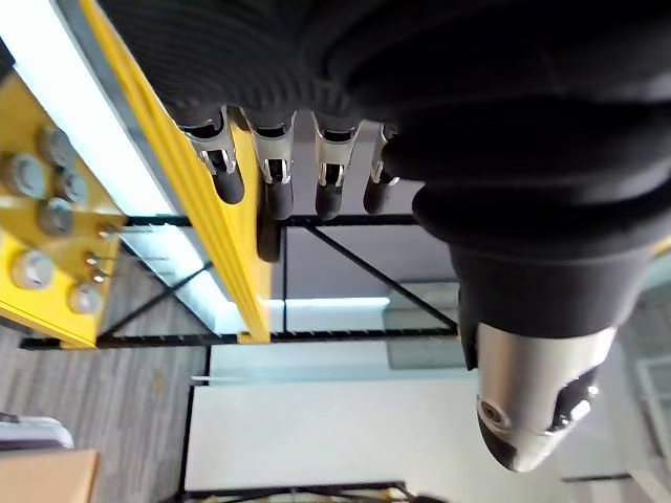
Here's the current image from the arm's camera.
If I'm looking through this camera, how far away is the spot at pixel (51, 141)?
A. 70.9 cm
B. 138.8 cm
A.
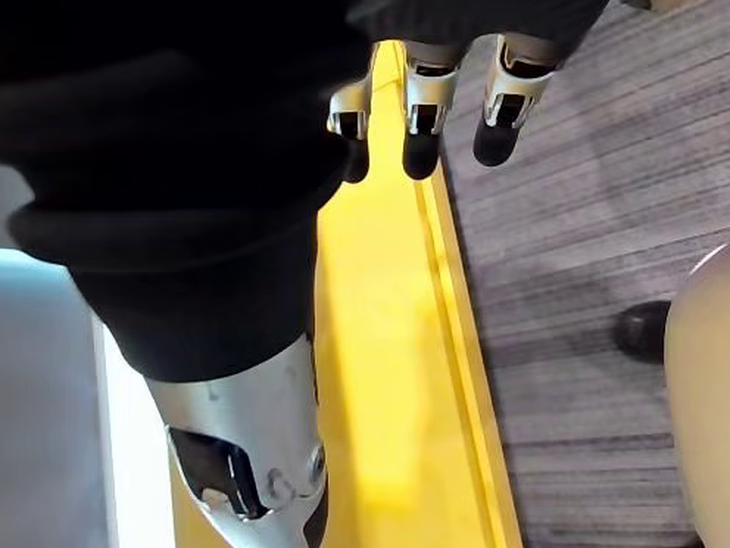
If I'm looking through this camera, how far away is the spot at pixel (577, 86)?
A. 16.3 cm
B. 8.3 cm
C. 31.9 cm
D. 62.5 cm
D.
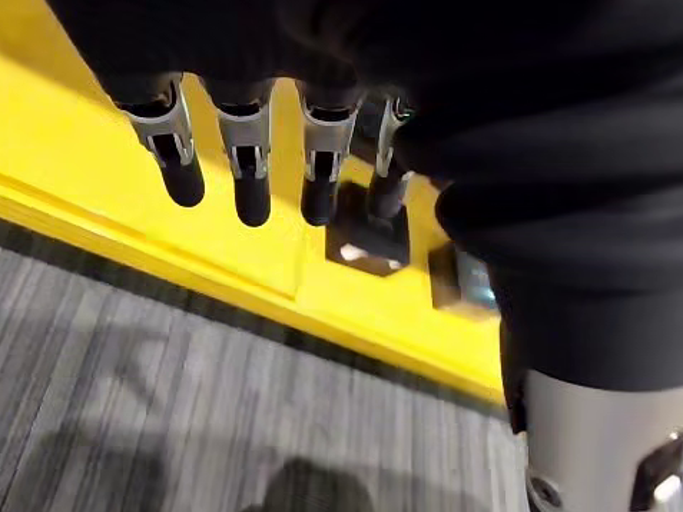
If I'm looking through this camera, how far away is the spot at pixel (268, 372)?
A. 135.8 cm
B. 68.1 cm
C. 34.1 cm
B.
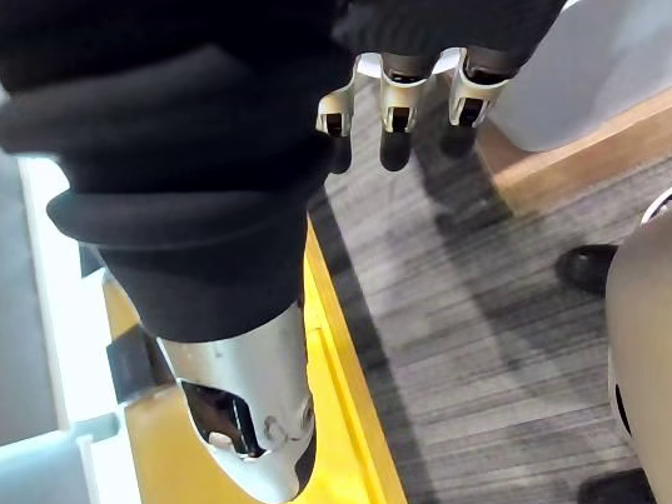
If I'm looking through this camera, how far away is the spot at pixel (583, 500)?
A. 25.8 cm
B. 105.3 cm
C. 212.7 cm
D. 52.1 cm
D.
